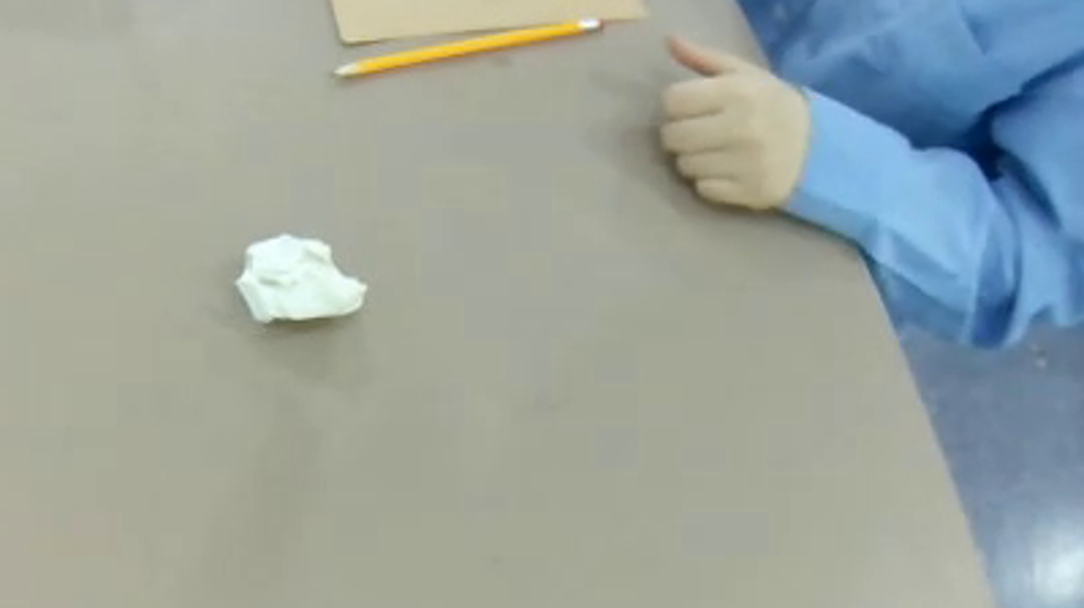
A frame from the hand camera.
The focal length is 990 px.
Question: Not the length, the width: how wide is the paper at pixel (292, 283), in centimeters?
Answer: About 5.5 cm

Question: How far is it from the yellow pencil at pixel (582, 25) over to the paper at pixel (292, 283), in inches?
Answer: About 10.6 in

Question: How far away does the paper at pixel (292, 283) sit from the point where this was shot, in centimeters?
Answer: About 49.9 cm

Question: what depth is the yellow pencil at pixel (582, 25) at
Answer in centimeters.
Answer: About 59.6 cm

